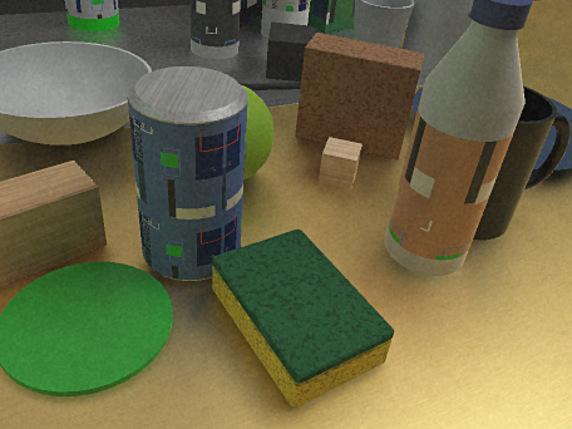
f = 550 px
What is the depth value of the block near (286,50)? (Unit: cm) Tell me briefly. Answer: That's 59.1 centimeters.
The point at (395,307) — depth? (Unit: cm) Tell me briefly. Answer: Roughly 35.4 centimeters from the viewpoint.
How far away does the point at (390,57) sit from the point where this was shot? (Unit: cm) Tell me briefly. Answer: Estimated at 46.1 centimeters.
Estimate the camera's range to the point at (198,129). (Unit: cm) Tell me briefly. Answer: It's about 28.6 centimeters away.
Which object, the sponge near (300,315) or the box near (356,93), has more distance to the camera? Tell me briefly. Answer: The box is more distant.
Looking at this photo, what's the depth of the point at (457,14)? (Unit: cm) Tell me briefly. Answer: About 61.4 centimeters.
